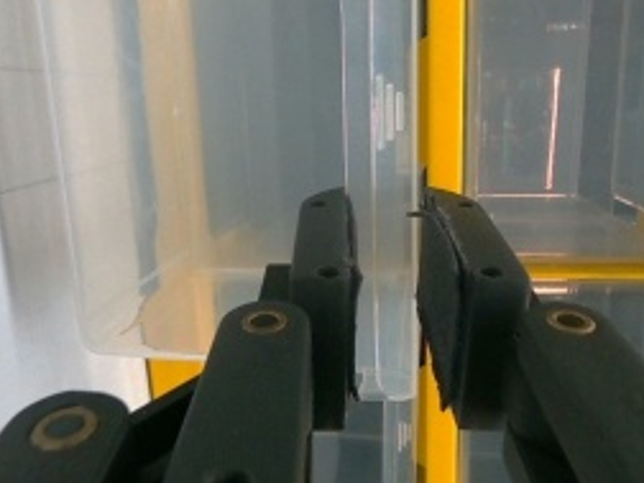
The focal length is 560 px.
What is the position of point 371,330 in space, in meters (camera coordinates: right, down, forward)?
(0.009, 0.015, 0.095)

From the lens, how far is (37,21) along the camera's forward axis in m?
0.152

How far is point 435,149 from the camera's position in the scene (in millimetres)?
186

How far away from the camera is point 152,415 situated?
0.068 meters

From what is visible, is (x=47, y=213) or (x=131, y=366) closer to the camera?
(x=47, y=213)

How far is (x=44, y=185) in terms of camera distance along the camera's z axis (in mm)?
162

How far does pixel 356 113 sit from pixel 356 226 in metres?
0.018

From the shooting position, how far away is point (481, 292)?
72 millimetres

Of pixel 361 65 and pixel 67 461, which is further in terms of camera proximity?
pixel 361 65

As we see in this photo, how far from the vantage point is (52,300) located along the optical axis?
0.166 m

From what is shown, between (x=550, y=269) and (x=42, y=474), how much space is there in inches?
7.09

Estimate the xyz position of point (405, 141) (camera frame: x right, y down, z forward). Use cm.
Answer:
(1.3, -1.6, 8.7)

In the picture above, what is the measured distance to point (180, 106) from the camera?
0.171 meters

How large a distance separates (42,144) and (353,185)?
0.111 meters

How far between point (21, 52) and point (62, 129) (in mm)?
22

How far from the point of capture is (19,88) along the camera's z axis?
0.149 meters

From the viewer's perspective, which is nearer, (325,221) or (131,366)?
(325,221)

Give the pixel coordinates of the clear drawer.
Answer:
(379,172)
